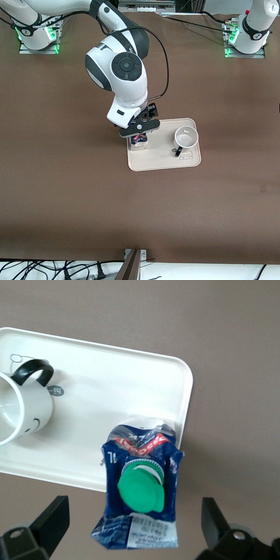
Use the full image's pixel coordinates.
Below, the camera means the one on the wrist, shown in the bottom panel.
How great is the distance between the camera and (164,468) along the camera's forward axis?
18.3cm

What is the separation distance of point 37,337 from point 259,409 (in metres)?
0.354

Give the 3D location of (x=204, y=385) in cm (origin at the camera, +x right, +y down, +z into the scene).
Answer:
(9.8, -5.1, 33.6)

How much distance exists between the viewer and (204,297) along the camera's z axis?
322 mm

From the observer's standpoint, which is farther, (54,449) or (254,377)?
(54,449)

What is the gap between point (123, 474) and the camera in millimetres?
162

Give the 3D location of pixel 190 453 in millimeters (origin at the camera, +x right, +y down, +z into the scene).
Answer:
(79, 53, 350)

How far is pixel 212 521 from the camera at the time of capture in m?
0.117

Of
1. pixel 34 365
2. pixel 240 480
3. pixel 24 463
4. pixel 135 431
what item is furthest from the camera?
pixel 24 463

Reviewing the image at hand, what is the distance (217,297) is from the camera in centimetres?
32.0

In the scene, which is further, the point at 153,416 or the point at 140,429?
the point at 153,416

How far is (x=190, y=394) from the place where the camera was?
33.5cm

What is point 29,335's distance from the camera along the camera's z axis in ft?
1.146

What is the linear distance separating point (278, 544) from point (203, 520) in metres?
0.051

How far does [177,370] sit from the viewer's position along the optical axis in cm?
33.6

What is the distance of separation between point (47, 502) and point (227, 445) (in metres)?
0.306

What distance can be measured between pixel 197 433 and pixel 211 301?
0.196m
